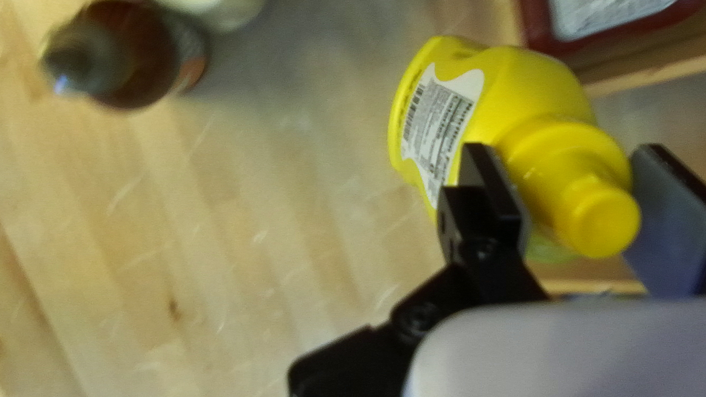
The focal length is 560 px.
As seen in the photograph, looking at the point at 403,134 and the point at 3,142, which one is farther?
the point at 3,142

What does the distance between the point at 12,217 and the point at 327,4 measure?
0.879 feet

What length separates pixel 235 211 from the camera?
40.6 centimetres

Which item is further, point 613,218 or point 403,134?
point 403,134

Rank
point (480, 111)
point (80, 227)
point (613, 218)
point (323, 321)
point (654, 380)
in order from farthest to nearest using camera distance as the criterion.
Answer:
point (323, 321), point (80, 227), point (480, 111), point (613, 218), point (654, 380)

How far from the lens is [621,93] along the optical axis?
1.335ft

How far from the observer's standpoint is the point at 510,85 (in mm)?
172

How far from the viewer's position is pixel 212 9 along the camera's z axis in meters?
0.24

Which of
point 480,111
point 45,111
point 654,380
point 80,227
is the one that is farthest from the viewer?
point 80,227

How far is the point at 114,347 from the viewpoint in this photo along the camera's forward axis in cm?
42.7

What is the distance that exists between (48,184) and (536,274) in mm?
347

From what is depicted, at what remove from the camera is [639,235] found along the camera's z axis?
0.499 feet

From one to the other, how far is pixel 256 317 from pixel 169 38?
9.19 inches

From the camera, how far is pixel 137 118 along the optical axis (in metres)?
0.38

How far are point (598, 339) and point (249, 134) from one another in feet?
1.09

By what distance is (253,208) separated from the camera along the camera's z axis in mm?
406

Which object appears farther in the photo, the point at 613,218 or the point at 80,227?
the point at 80,227

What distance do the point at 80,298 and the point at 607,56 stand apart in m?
0.41

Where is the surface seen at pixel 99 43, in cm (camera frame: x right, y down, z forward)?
(-10.4, -6.4, 22.4)

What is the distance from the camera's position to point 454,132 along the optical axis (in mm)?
183

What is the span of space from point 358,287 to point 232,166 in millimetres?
134

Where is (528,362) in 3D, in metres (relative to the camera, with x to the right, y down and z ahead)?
(0.026, 0.024, 0.083)

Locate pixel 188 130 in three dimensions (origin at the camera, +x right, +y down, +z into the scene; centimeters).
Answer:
(-11.5, -4.8, 38.6)
